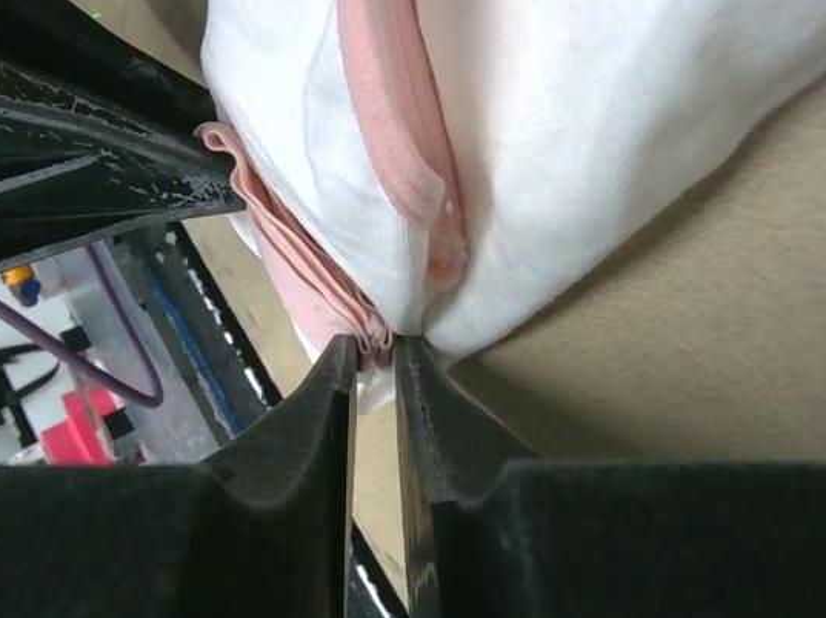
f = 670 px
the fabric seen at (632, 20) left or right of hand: right
